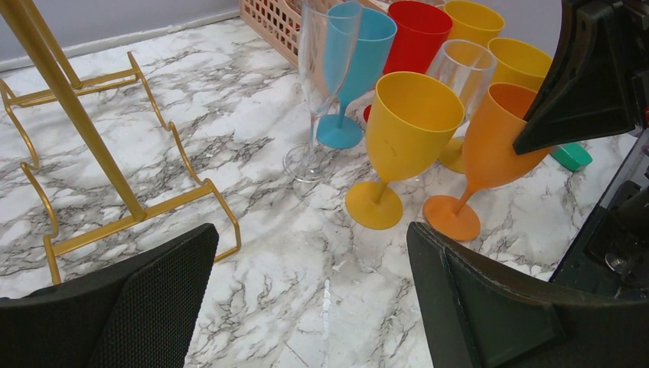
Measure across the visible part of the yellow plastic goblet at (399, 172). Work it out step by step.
True size: about 18.3 cm
Opposite edges: (384, 228), (427, 75)
Apparent size = sqrt((427 - 384)^2 + (228 - 75)^2) = 159 px
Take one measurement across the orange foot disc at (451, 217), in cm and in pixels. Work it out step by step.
True size: about 7.6 cm
Opposite edges: (425, 202), (479, 233)
Apparent size = sqrt((479 - 425)^2 + (233 - 202)^2) = 62 px
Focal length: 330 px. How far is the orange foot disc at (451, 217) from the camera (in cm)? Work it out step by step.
Depth = focal length * true size / apparent size = 330 * 7.6 / 62 = 40.5 cm
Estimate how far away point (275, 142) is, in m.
0.47
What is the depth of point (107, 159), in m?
0.25
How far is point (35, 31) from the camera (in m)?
0.17
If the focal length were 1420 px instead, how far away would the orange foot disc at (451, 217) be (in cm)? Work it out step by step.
Depth = focal length * true size / apparent size = 1420 * 7.6 / 62 = 174.1 cm
